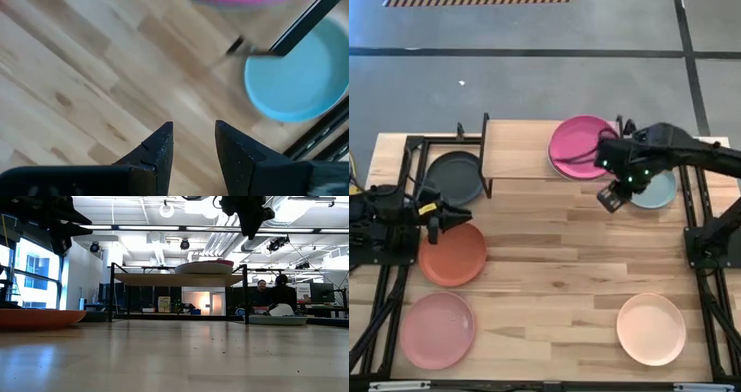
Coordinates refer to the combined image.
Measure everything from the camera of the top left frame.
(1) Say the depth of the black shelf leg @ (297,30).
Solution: It's about 0.139m away.
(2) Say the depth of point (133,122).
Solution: It's about 0.351m away.
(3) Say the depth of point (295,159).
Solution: It's about 0.347m away.
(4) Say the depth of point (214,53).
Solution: It's about 0.319m away.
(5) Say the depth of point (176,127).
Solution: It's about 0.352m away.
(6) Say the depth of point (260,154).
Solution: It's about 0.065m away.
